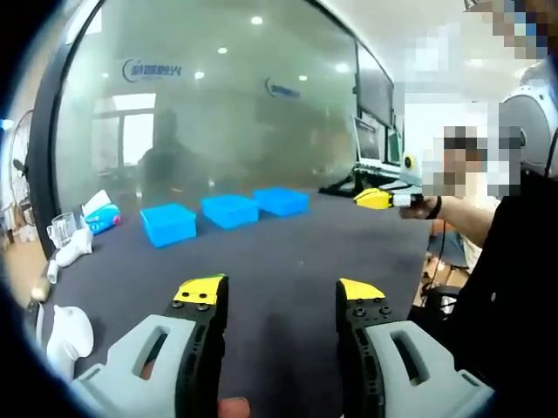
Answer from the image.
the dark table at (288, 252) z-depth (m)	0.345
farther target (the spot at pixel (157, 110), the spot at pixel (395, 304))	spot at pixel (157, 110)
nearer of the spot at pixel (349, 185) and the spot at pixel (187, 342)	spot at pixel (187, 342)
the spot at pixel (249, 73) camera range (m)	0.667
spatial distance the spot at pixel (395, 304) to the dark table at (288, 252) (m)	0.215
estimated depth of the spot at pixel (282, 127) (m)	0.861
